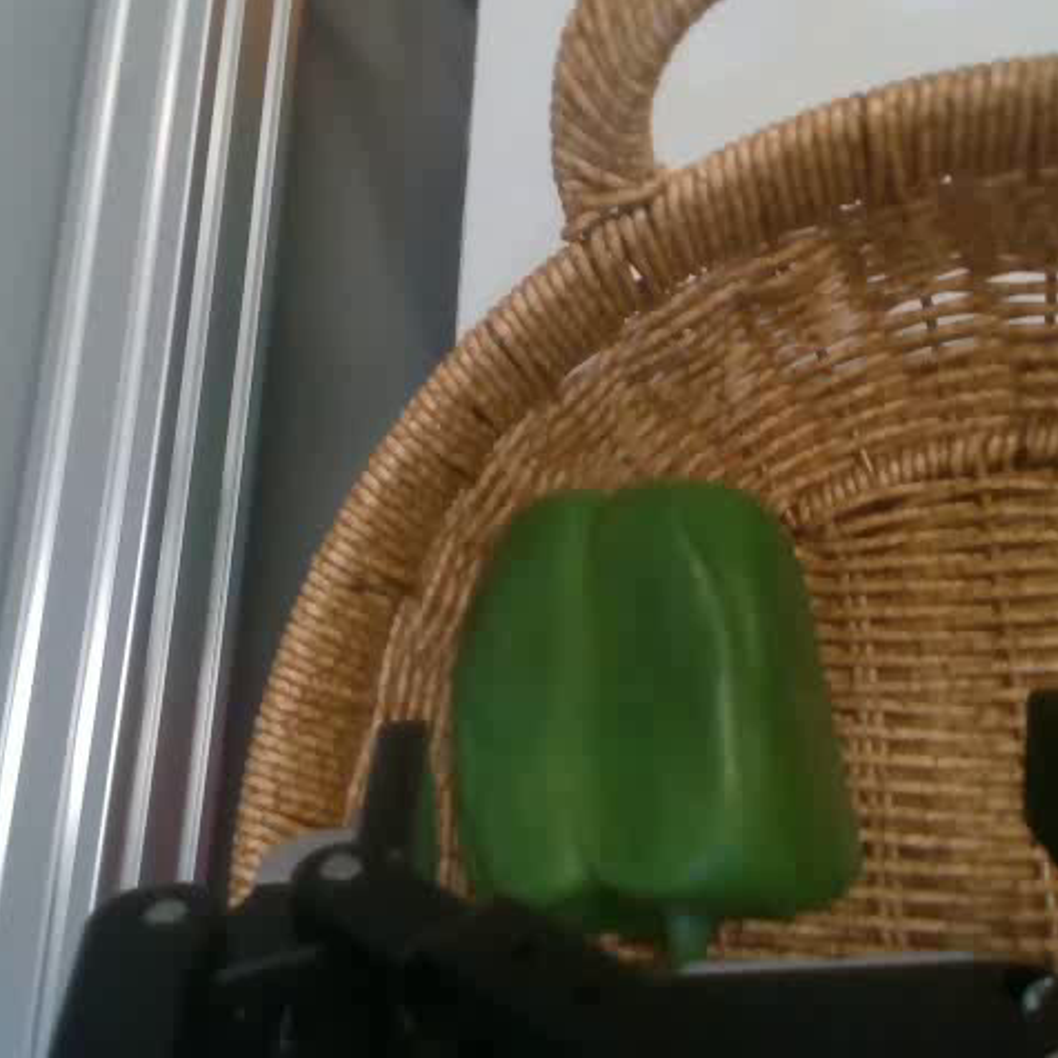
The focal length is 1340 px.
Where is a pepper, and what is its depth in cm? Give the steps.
Position in the image: (654, 703)
Endpoints: (453, 763), (825, 686)
Apparent size = √((825 − 453)² + (763 − 686)²) = 380 px
Physical size ≈ 6.8 cm
Depth = focal length × physical size / apparent size = 1340 × 6.8 / 380 = 24.0 cm
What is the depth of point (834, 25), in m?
0.315
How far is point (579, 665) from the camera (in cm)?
23.2
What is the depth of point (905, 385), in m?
0.270
